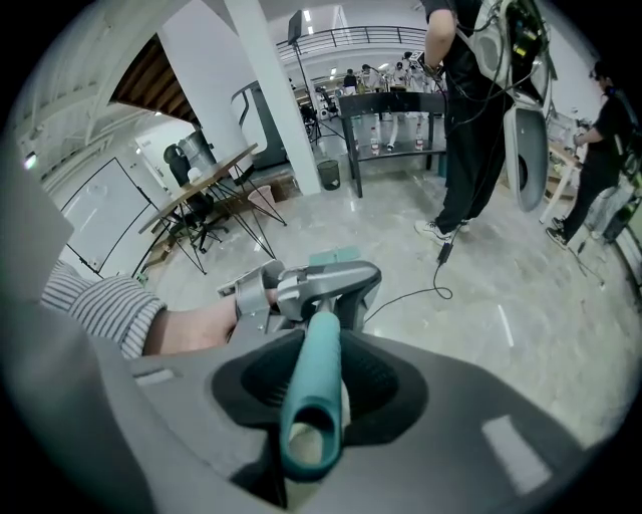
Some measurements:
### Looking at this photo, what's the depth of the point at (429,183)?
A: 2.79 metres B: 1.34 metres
B: 1.34 metres

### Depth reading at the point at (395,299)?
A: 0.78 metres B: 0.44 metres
A: 0.78 metres

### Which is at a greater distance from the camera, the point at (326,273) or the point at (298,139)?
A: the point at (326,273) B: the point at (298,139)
B: the point at (298,139)

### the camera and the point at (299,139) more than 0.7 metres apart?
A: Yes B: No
A: Yes

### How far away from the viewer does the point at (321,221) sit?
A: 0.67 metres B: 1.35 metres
B: 1.35 metres

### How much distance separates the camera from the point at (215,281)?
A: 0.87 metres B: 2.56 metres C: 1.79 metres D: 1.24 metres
D: 1.24 metres

